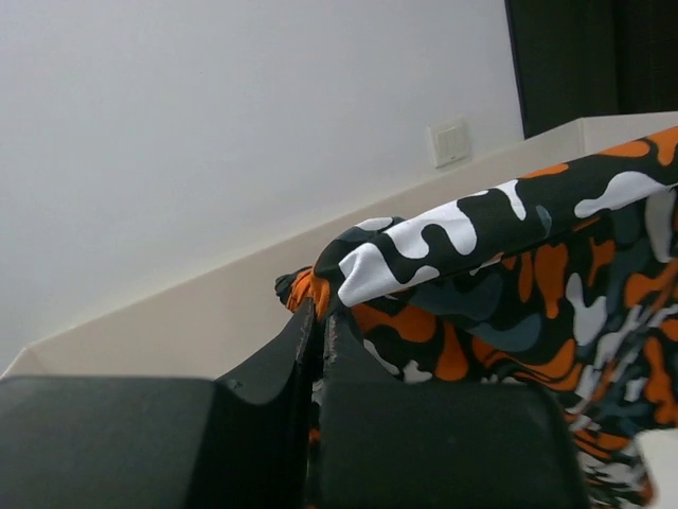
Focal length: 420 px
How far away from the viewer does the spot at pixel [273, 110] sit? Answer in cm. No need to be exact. 74
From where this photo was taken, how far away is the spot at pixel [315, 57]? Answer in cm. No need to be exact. 75
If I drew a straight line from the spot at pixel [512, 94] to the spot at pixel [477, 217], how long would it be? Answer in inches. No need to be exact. 35
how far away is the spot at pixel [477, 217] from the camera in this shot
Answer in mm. 147
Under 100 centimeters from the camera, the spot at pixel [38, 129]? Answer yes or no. Yes
